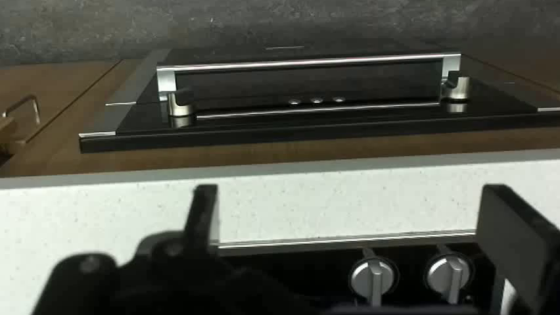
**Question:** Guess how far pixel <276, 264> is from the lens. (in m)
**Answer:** Looks like 0.478 metres.

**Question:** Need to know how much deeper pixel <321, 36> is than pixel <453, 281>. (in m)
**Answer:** That's about 0.760 metres.

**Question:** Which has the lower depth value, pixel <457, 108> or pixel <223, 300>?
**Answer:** Closer: pixel <223, 300>

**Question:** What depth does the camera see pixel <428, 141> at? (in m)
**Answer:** Depth: 0.575 metres.

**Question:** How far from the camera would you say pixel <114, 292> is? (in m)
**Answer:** Its depth is about 0.105 metres.

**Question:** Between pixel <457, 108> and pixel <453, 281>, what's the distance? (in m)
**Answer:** 0.240 metres or so.

